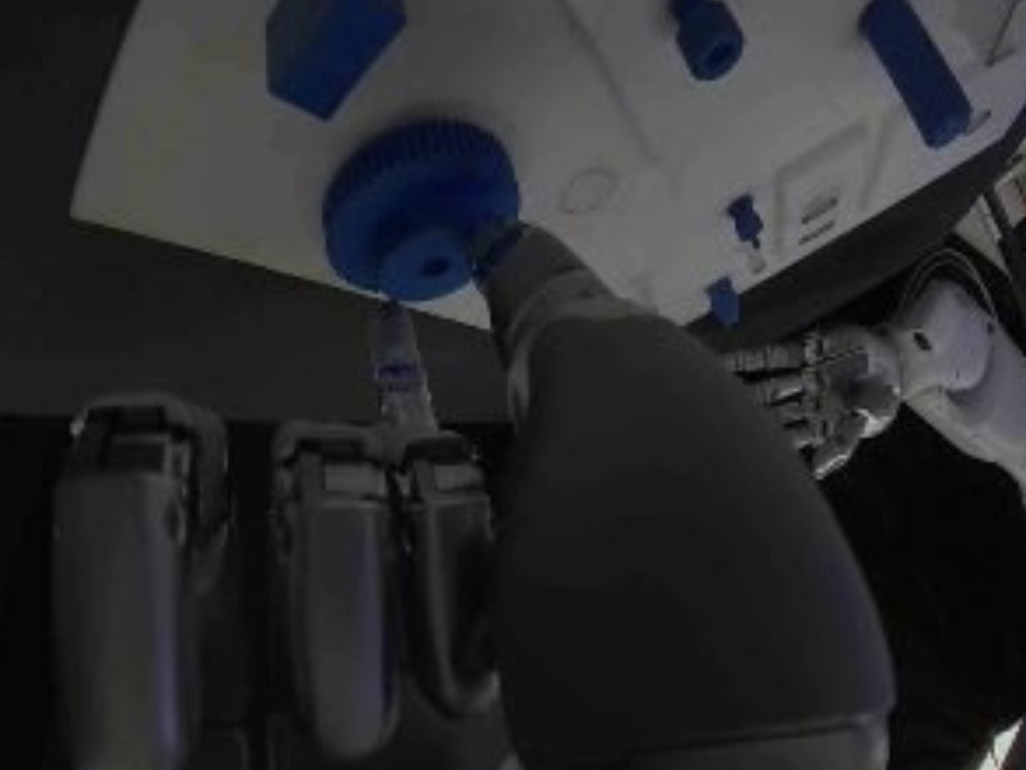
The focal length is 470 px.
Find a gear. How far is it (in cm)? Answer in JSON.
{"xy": [418, 201], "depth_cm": 12.2}
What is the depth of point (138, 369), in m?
0.170
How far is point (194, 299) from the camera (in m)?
0.150
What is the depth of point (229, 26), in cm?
7.5
